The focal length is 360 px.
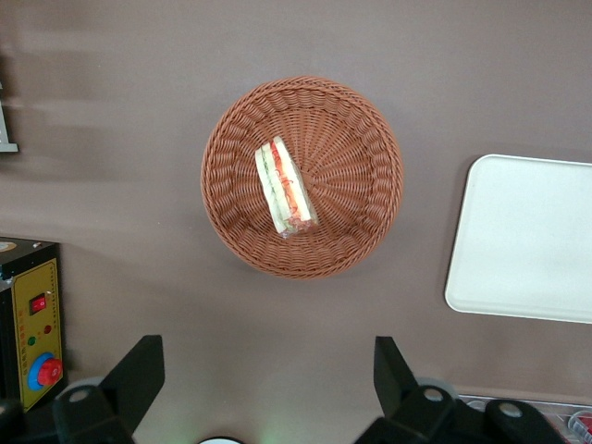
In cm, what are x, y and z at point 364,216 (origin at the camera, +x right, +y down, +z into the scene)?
(10.4, -1.5, 56.2)

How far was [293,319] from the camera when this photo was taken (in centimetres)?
63.0

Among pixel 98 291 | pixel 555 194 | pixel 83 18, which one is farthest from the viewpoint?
pixel 98 291

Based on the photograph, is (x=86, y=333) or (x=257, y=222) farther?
(x=86, y=333)

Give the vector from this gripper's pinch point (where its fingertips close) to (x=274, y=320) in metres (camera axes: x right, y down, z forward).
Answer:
(-0.030, 0.112, 0.467)

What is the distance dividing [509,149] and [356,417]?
0.540m

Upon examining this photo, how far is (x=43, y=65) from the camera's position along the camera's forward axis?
1.786 feet

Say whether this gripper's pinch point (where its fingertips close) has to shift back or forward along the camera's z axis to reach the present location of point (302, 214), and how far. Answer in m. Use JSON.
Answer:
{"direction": "forward", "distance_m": 0.296}

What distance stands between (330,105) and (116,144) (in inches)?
13.52

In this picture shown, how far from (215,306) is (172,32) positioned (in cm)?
44.1

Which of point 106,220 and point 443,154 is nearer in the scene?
point 443,154

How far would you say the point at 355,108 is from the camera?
50.0 centimetres

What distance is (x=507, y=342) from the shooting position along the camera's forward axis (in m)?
0.630

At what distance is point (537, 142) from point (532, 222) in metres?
0.126

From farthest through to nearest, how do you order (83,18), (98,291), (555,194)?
1. (98,291)
2. (555,194)
3. (83,18)

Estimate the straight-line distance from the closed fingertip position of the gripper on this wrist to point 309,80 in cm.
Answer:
41.0

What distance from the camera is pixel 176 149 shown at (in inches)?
22.35

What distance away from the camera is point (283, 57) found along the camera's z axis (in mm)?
534

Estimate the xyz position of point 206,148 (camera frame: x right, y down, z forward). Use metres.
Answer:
(-0.131, -0.112, 0.513)

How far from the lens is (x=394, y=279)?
609 millimetres

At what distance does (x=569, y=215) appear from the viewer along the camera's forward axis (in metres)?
0.576

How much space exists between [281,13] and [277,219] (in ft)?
1.008

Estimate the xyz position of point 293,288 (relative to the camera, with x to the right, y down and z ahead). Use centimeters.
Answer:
(-0.8, 10.5, 61.6)

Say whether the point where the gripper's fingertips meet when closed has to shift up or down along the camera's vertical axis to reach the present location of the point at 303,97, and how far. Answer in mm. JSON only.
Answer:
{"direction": "up", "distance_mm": 238}

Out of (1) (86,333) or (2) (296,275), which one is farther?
(1) (86,333)

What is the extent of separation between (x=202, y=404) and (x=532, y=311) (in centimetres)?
61.7

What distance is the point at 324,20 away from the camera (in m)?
0.521
